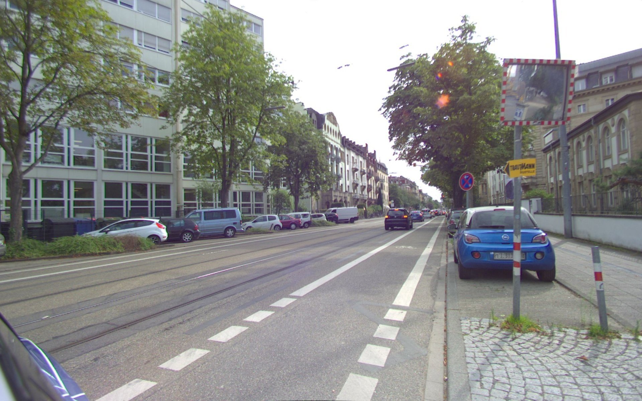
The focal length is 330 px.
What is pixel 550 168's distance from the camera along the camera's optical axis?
125ft

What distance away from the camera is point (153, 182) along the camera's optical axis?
90.4ft

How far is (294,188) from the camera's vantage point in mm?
39732

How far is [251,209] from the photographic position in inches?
1578

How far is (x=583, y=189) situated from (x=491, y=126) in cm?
2322

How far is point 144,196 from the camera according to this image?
30.1 meters

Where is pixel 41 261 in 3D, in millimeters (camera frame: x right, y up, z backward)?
(-10556, -2341, -12839)

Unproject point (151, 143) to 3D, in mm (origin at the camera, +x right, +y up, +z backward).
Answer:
(-13627, 4510, -27616)

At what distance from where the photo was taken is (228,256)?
14647 millimetres

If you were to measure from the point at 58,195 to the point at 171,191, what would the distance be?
8832 mm

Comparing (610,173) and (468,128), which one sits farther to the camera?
(610,173)

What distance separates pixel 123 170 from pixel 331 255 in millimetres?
25130

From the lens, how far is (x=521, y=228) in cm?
639

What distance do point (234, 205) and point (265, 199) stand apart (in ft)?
18.3

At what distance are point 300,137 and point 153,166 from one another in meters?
14.3

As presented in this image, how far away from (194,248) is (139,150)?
1463 cm

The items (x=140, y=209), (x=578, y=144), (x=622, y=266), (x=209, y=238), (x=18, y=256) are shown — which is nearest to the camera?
(x=622, y=266)

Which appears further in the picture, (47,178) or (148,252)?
(47,178)

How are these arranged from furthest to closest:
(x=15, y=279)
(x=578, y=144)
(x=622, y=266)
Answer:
1. (x=578, y=144)
2. (x=15, y=279)
3. (x=622, y=266)

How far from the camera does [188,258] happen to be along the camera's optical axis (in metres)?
14.4

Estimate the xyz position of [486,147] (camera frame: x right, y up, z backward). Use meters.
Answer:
(7.70, 2.29, -15.08)

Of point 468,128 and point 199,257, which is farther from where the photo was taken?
point 199,257

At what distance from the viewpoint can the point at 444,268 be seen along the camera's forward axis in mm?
9909
